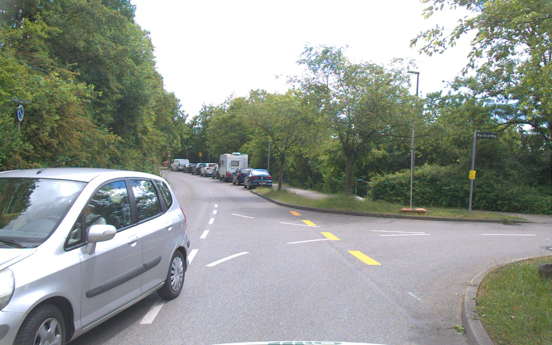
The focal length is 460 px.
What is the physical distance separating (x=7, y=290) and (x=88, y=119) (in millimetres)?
13360

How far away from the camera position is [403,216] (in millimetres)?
16295

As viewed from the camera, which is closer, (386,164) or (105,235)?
(105,235)

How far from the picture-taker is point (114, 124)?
69.4ft

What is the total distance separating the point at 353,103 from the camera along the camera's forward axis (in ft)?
57.6

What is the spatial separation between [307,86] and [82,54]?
344 inches

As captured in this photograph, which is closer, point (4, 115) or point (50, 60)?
point (4, 115)

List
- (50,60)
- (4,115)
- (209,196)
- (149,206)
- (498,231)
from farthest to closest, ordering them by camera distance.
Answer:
1. (209,196)
2. (50,60)
3. (498,231)
4. (4,115)
5. (149,206)

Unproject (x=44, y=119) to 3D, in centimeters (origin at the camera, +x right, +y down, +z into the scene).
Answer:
(-664, -136, 1310)

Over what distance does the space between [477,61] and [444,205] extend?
51.4ft

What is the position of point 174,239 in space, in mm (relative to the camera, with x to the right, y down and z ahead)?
(-1238, 773, 5416)

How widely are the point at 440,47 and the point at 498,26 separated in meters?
0.65

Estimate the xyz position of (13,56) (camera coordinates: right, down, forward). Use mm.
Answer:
(-6326, -2556, 10983)

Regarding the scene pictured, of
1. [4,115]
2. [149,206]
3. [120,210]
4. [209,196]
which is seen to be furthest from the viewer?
[209,196]

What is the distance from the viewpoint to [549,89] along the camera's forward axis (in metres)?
7.30

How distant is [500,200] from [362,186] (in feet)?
33.0

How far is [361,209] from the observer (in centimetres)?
1724

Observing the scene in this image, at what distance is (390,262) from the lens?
8.17m

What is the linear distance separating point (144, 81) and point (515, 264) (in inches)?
657

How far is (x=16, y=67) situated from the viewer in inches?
434

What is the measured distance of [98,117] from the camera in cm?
1821

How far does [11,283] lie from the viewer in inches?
127

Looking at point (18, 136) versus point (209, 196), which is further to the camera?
point (209, 196)
